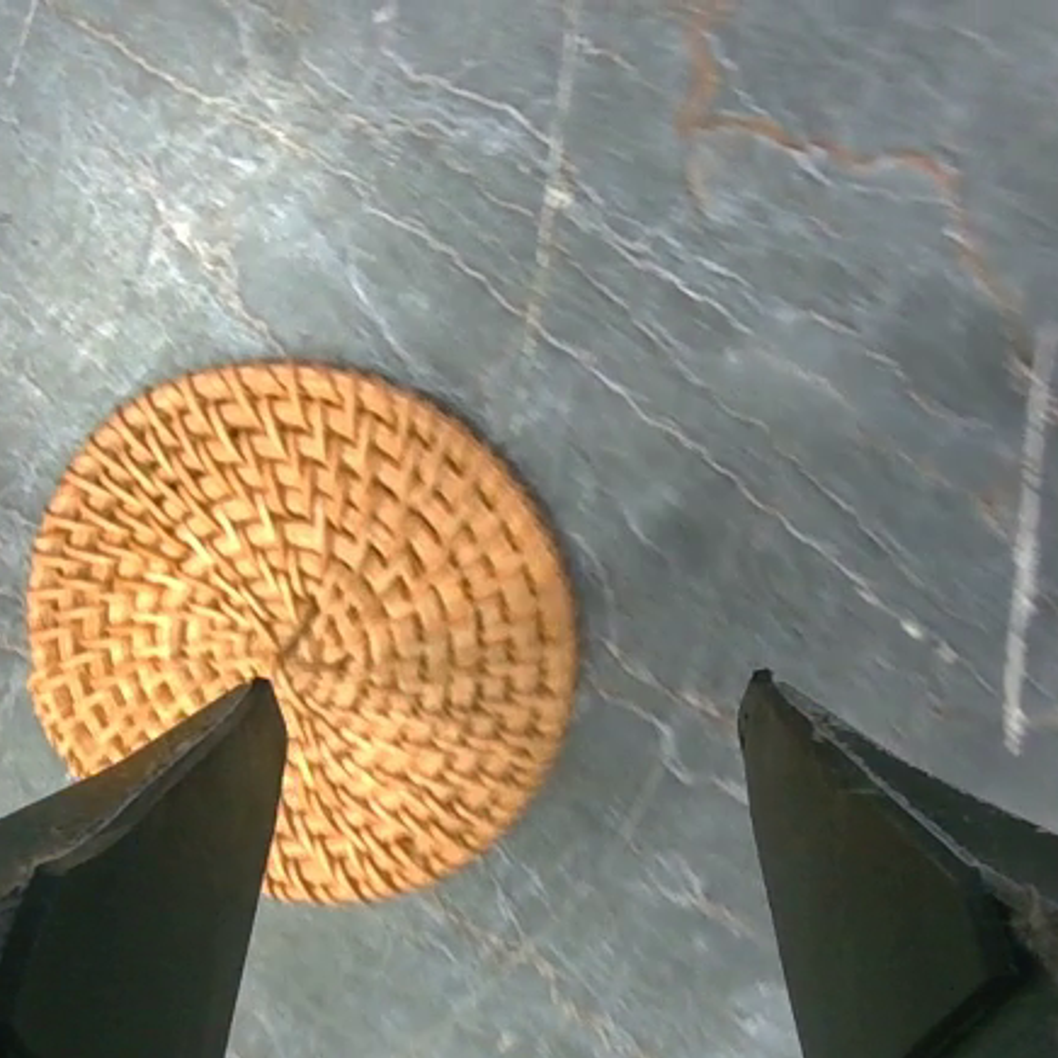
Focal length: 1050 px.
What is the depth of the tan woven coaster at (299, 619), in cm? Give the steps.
True size ≈ 9.7 cm
Opposite edges: (64, 473), (552, 768)
Size in the image = sqrt((552 - 64)^2 + (768 - 473)^2) = 570 px
Depth = focal length * true size / size in the image = 1050 * 9.7 / 570 = 17.9 cm
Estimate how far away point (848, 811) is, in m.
0.101
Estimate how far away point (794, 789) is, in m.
0.122
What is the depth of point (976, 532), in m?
0.166
